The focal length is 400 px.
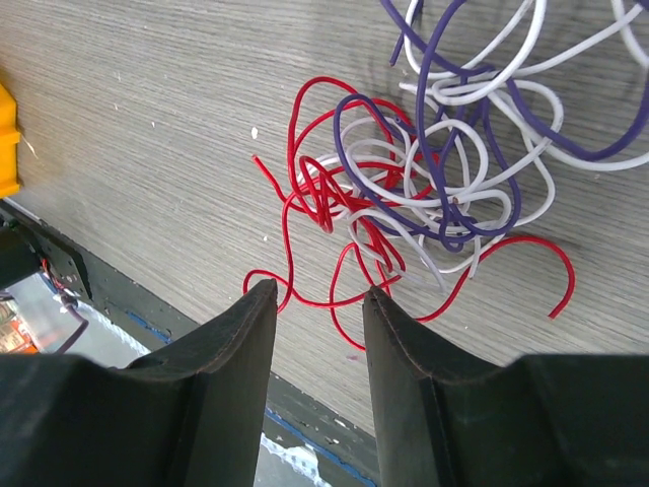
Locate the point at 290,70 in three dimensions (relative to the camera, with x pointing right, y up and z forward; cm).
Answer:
(-1.5, 7.1, 16.2)

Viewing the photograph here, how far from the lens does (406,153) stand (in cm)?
14.8

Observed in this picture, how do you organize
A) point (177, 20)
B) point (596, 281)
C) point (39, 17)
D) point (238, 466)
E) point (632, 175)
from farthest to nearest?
point (39, 17) → point (177, 20) → point (596, 281) → point (632, 175) → point (238, 466)

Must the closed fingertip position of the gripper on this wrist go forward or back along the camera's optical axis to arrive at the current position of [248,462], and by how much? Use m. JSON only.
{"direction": "back", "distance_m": 0.051}

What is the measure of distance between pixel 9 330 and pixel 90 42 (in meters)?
0.849

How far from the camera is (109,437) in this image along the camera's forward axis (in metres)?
0.042

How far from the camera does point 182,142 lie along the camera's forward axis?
0.226 m

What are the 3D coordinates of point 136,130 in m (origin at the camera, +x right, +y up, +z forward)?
(-0.118, 0.070, 0.245)

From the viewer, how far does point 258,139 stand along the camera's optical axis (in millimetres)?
192

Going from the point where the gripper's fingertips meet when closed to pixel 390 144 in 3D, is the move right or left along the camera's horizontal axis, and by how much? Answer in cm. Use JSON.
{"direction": "right", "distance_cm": 2.7}

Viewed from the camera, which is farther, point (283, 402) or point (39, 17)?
point (283, 402)

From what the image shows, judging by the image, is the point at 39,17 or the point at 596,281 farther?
the point at 39,17

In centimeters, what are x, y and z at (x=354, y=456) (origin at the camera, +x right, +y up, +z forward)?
(2.1, -16.1, 29.9)

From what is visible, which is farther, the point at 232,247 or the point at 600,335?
the point at 232,247

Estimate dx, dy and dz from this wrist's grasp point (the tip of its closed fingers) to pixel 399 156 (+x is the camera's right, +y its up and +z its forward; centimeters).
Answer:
(3.0, 5.1, 0.0)

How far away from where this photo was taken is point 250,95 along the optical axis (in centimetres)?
18.1

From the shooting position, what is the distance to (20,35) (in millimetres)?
263

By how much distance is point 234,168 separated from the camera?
0.694 ft

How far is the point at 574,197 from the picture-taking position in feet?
0.418

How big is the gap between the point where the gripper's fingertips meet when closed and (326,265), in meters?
0.061

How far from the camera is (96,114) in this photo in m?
0.260

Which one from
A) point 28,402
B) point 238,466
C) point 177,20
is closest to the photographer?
point 28,402

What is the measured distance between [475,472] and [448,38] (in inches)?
4.80

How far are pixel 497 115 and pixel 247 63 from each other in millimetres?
107

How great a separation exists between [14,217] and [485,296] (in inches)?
20.26

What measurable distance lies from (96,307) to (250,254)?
0.319 meters

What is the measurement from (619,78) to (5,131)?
0.414m
